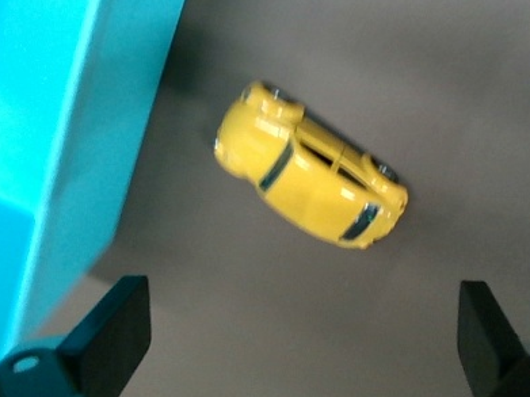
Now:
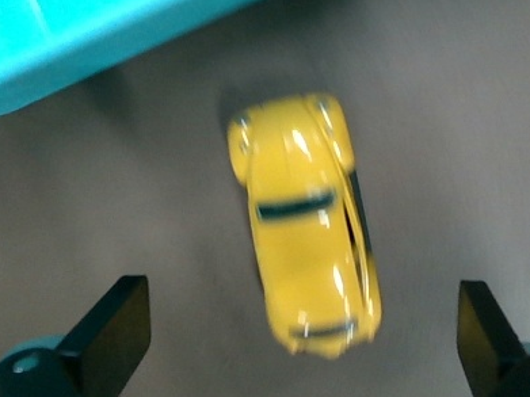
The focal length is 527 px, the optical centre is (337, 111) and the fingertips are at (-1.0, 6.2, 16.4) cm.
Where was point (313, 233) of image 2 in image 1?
[299, 176]
